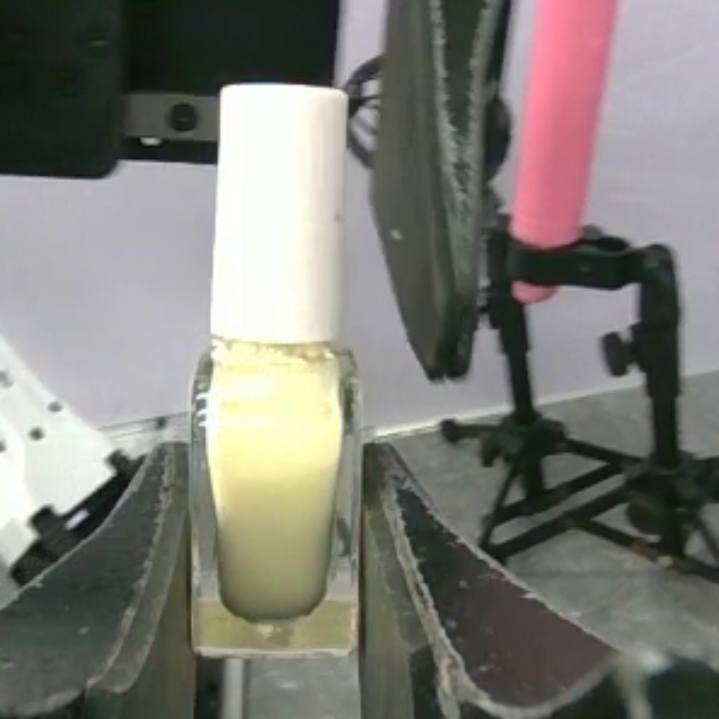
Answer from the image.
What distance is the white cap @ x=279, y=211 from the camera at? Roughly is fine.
Estimated at 12 cm.
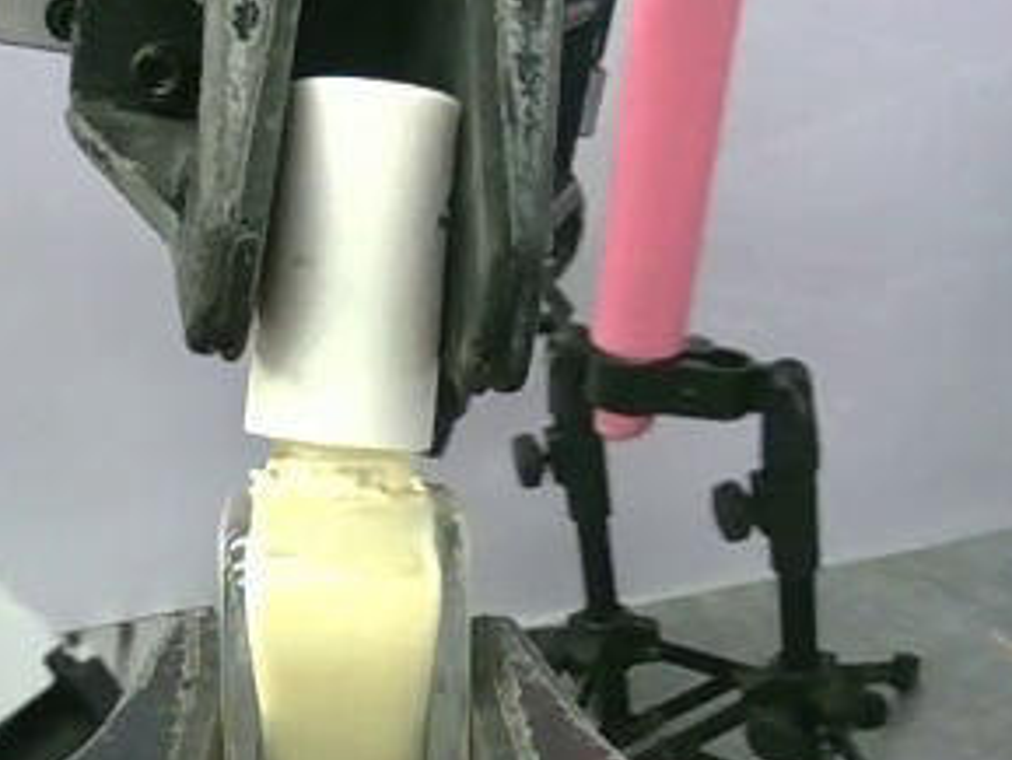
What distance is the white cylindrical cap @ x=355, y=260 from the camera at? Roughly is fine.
Estimated at 12 cm.
